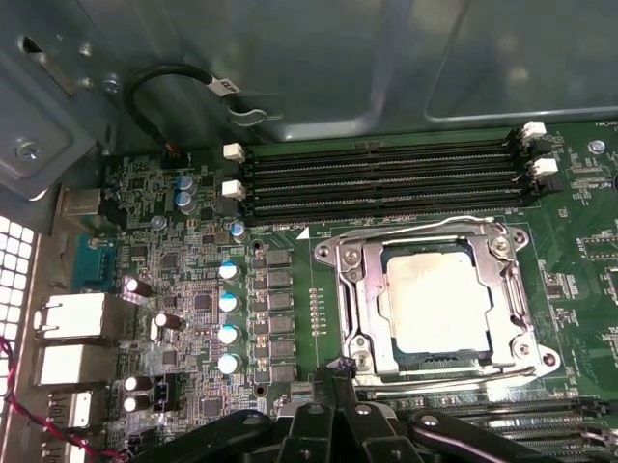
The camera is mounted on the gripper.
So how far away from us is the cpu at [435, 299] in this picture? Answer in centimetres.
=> Measured from the camera, the cpu at [435, 299] is 17.0 centimetres away.
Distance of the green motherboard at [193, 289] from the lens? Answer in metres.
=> The distance between the lens and the green motherboard at [193, 289] is 0.184 metres.
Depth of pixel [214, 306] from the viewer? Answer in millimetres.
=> Measured from the camera, pixel [214, 306] is 180 millimetres away.
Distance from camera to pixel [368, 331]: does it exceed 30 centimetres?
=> No.
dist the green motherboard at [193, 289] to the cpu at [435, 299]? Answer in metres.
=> The actual distance between the green motherboard at [193, 289] and the cpu at [435, 299] is close to 0.112 metres.
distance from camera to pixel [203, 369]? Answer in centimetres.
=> From the lens, pixel [203, 369] is about 17.2 centimetres away.
